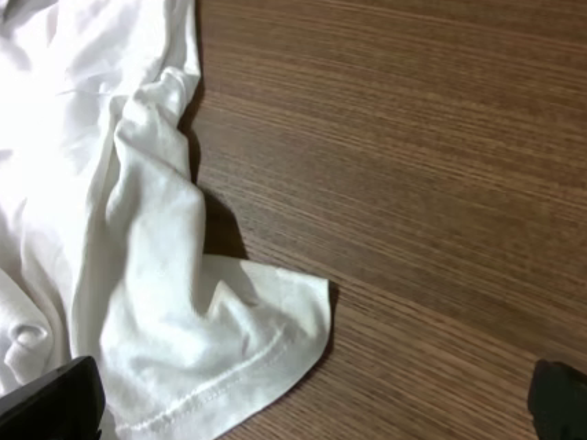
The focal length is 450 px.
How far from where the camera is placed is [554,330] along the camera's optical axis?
15.4cm

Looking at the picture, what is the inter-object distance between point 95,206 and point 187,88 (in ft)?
0.269

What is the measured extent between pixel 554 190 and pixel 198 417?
6.69 inches

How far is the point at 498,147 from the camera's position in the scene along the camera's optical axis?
7.14 inches

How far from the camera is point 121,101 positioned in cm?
24.0

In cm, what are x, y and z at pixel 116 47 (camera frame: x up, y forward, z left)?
(10.4, 27.5, 10.6)

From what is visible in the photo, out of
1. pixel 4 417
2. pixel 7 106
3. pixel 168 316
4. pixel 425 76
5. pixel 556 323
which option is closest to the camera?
pixel 4 417

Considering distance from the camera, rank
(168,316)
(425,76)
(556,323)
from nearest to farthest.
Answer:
(556,323) → (168,316) → (425,76)

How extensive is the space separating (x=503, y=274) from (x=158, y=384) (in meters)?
0.145

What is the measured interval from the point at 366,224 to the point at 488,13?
0.386 feet

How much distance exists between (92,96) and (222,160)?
8.5 cm

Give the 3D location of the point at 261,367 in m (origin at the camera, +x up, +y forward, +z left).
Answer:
(-0.057, 0.175, 0.012)

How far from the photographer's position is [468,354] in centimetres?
16.2

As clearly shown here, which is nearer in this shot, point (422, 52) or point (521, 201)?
point (521, 201)

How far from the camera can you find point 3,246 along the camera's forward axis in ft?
0.854

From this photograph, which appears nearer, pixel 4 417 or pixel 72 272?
pixel 4 417

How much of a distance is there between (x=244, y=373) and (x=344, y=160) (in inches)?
3.99

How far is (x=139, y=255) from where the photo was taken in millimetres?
201

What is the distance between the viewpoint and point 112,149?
0.725ft

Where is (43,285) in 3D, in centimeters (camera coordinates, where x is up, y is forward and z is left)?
(-3.3, 23.5, 12.6)

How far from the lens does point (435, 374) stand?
0.163m

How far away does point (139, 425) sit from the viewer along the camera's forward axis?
0.194 meters

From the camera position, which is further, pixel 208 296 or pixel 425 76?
pixel 425 76
